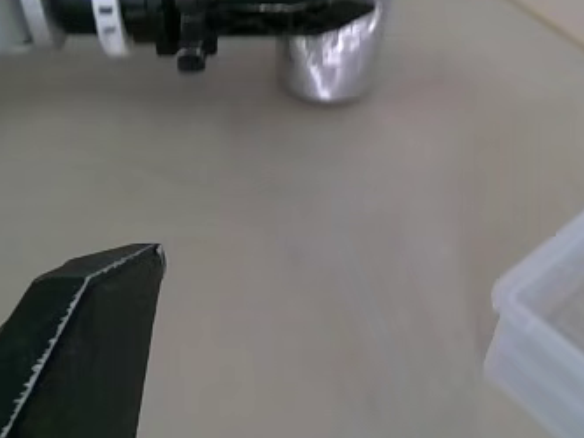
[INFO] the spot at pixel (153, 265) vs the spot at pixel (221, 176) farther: The spot at pixel (221, 176)
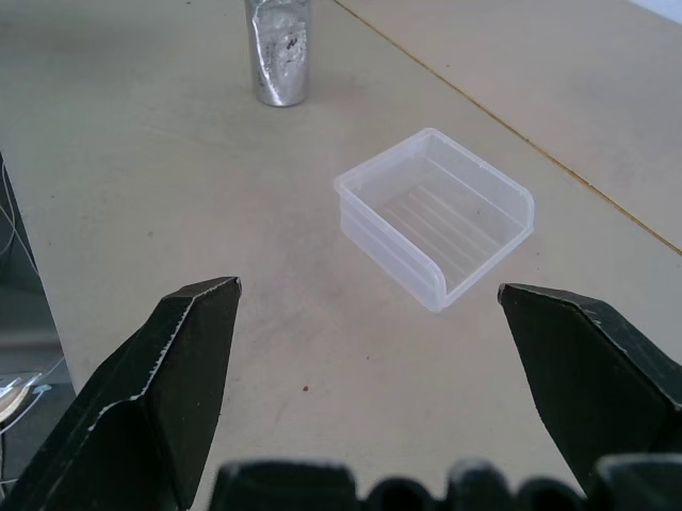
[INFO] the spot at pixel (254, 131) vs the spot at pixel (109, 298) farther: The spot at pixel (254, 131)
